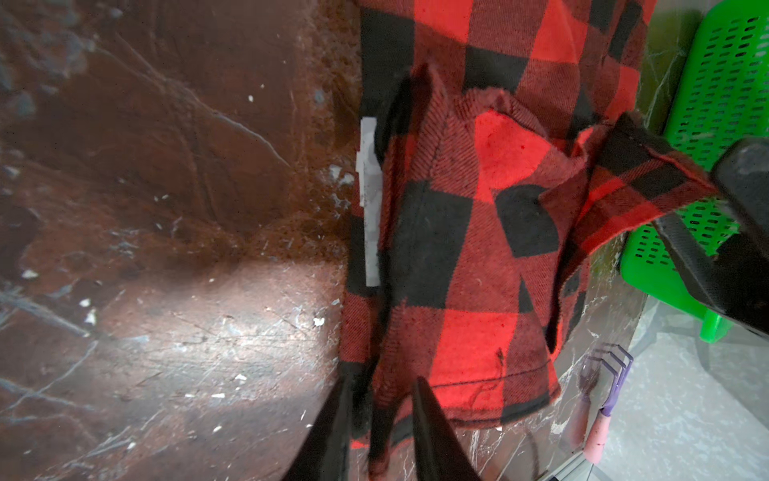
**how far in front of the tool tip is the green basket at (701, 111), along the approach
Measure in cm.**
25.1

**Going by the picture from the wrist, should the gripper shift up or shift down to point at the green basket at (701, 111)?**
up

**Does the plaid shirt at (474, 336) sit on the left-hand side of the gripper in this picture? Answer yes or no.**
no

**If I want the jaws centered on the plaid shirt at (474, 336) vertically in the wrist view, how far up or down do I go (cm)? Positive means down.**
-1.1

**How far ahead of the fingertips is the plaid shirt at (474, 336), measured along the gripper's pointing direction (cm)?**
1.5

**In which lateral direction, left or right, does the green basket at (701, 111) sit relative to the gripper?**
right

